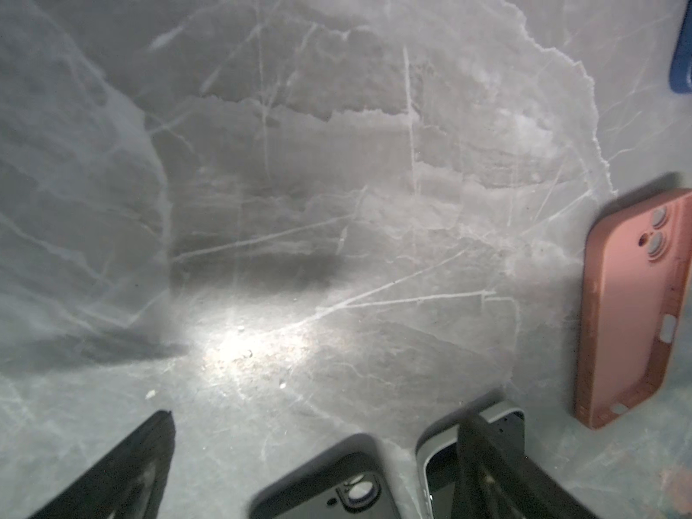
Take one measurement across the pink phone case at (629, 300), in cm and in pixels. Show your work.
Physical span ~ 15.4 cm
Edge pixels: (602, 426), (652, 197)
Span in pixels = sqrt((652 - 602)**2 + (426 - 197)**2) = 234 px
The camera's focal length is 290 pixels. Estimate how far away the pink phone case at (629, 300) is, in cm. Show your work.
Distance = focal length * physical span / span in pixels = 290 * 15.4 / 234 = 19.1 cm
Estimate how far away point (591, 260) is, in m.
0.17
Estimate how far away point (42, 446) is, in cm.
11.0
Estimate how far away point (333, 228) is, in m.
0.12
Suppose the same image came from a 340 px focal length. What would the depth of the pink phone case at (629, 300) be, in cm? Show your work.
Distance = focal length * physical span / span in pixels = 340 * 15.4 / 234 = 22.4 cm
